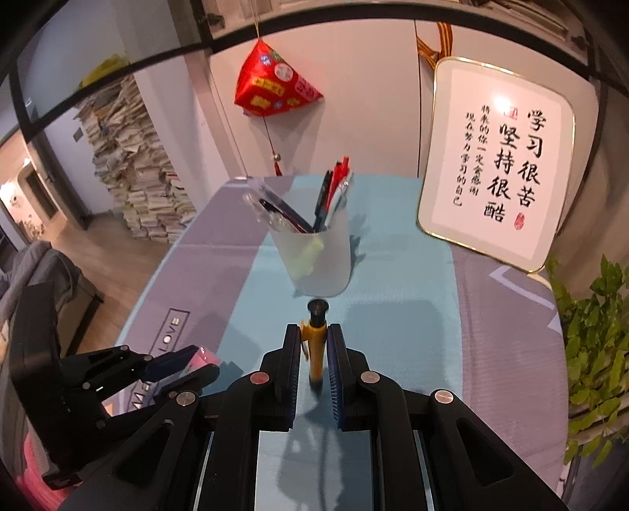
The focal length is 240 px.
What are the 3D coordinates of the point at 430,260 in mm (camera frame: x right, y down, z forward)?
(141, -10, 266)

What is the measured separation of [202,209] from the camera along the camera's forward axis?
16.83 inches

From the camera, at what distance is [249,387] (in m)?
0.07

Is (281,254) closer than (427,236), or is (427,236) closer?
(281,254)

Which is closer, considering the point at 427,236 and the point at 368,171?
the point at 427,236

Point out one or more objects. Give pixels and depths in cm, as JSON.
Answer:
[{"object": "pink eraser", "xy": [204, 353], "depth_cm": 17.8}, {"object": "cup", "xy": [318, 260], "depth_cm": 21.4}]

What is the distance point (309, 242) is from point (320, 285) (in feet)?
0.20

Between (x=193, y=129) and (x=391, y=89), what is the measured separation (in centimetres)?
53.9

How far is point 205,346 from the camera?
0.24m

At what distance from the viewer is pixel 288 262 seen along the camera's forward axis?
233 mm

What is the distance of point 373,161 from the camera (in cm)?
57.8

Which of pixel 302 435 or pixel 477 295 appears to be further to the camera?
pixel 477 295

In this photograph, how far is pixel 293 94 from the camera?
16.58 inches

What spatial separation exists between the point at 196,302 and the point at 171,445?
269 millimetres

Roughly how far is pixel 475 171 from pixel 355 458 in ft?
1.05

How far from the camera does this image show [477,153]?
212mm

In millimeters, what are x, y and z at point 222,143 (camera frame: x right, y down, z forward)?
(-265, -368, 609)

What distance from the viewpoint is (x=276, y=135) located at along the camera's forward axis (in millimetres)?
590
